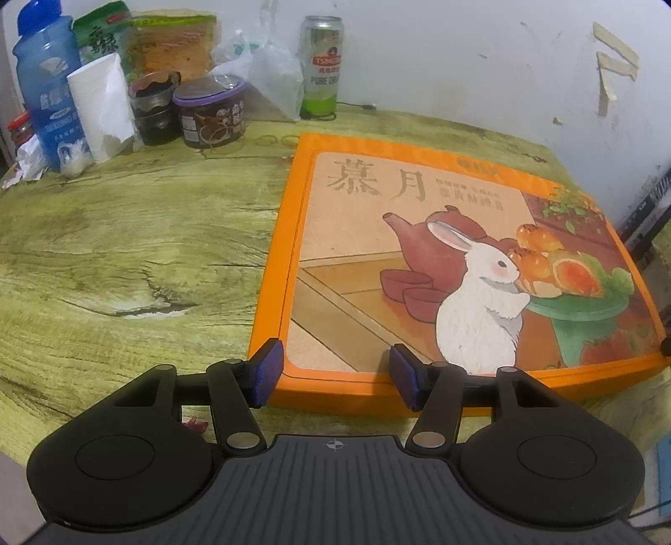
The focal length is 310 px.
The actual distance between the dark jar at (x=153, y=107) and the white paper roll at (x=103, y=109) is close to 0.078 m.
The distance from the camera to the green beer can at (x=321, y=67) minus the distance to point (x=189, y=331) comes out to 0.155 m.
In terms of distance to the camera, between the large flat orange gift box at (x=420, y=252) and the plastic bag at (x=269, y=80) the larger belongs to the plastic bag.
The camera sees the dark jar at (x=153, y=107) at a depth of 0.333 m.
